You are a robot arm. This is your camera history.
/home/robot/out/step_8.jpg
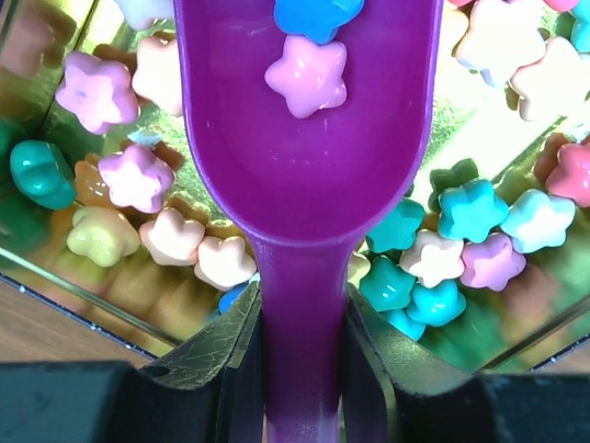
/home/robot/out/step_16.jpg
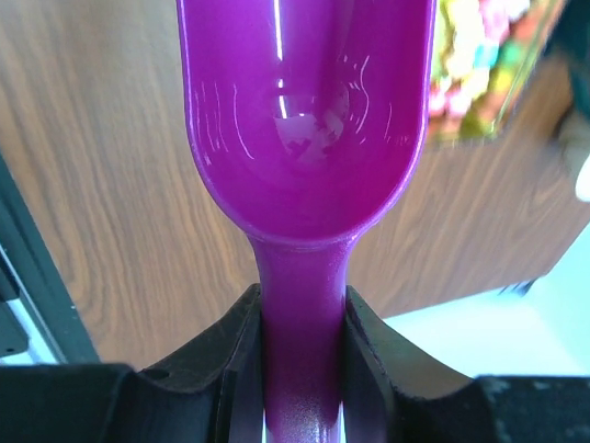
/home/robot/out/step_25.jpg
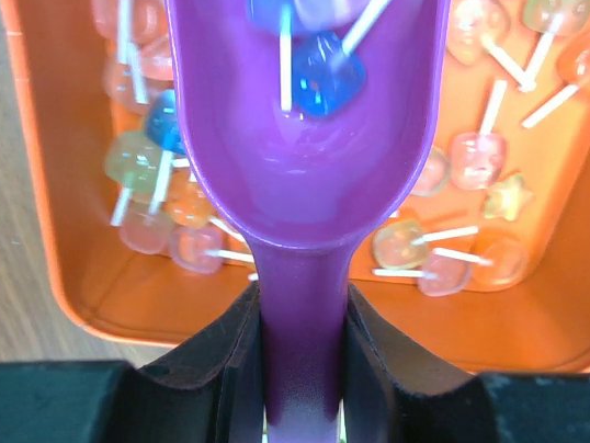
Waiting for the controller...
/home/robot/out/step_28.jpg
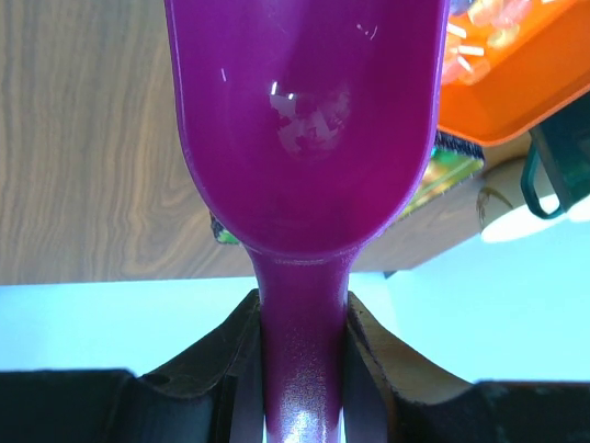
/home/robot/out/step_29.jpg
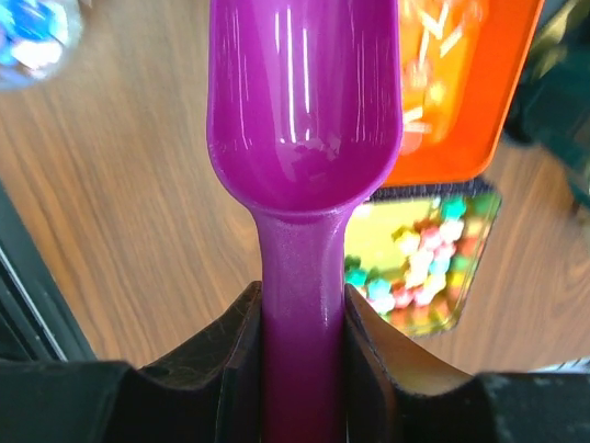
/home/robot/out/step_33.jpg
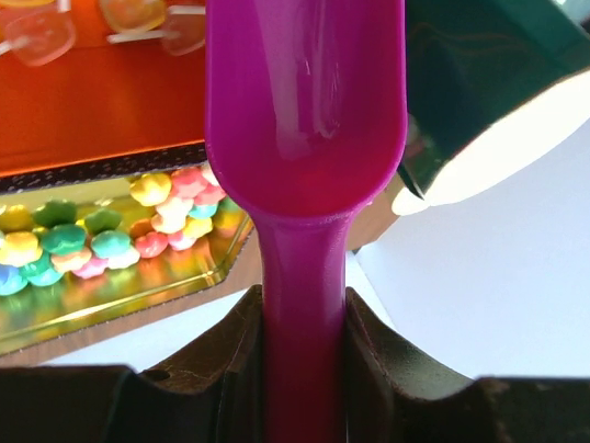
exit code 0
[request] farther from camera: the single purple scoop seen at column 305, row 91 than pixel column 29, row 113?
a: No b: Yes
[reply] a
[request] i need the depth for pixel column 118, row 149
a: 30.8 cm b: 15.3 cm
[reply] b
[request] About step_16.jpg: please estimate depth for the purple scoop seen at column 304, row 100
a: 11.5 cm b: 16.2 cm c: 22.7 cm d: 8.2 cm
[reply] a
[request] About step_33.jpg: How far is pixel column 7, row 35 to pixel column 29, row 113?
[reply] 2.5 cm.
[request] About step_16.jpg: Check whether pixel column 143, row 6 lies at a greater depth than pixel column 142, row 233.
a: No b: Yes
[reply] a
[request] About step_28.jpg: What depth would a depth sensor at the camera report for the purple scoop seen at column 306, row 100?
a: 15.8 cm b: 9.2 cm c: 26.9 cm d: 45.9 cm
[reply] b
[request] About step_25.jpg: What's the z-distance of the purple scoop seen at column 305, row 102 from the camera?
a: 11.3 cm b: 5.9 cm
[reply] a
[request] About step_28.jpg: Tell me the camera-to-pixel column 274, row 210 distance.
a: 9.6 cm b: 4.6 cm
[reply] a
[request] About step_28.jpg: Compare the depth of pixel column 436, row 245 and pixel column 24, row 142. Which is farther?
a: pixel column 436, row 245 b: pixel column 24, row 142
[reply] a
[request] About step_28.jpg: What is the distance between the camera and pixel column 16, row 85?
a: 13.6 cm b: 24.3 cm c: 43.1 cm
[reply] b
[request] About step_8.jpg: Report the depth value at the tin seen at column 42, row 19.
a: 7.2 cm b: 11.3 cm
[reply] b
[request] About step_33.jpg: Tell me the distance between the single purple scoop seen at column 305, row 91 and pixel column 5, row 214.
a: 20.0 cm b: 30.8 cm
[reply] a
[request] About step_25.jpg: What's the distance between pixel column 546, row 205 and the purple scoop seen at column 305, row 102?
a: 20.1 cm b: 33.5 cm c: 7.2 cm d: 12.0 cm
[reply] d
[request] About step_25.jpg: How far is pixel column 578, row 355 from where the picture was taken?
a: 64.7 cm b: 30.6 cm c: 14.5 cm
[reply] c
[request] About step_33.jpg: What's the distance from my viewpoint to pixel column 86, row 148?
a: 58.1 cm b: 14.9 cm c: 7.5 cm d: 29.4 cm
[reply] b
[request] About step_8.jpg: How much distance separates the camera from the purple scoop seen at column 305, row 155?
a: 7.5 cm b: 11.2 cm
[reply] b
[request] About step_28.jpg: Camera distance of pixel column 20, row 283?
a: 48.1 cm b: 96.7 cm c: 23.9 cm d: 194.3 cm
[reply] a
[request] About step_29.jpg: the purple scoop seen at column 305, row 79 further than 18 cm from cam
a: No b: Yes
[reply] a
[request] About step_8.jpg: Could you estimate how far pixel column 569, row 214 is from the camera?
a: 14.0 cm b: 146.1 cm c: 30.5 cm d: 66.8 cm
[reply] a
